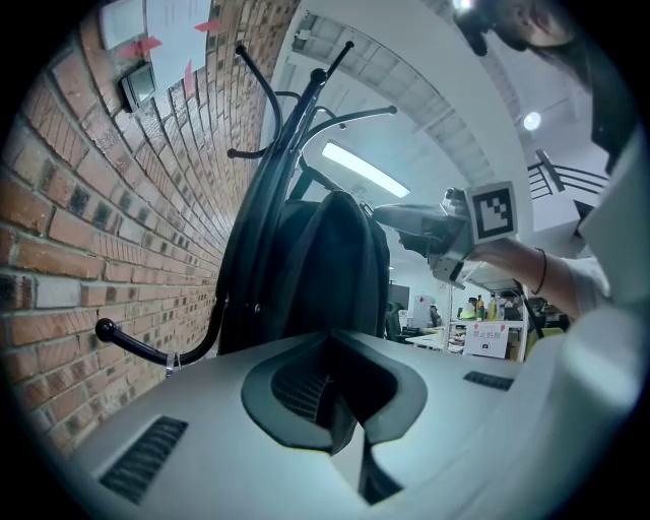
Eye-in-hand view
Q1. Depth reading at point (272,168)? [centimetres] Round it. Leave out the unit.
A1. 20

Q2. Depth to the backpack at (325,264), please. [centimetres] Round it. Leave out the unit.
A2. 17

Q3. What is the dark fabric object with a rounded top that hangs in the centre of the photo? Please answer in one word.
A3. Backpack

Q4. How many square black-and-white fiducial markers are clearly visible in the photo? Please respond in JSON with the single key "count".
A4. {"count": 1}

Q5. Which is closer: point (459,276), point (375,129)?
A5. point (459,276)

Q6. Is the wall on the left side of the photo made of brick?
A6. Yes, it is brick.

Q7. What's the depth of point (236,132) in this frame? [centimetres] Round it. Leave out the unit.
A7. 67

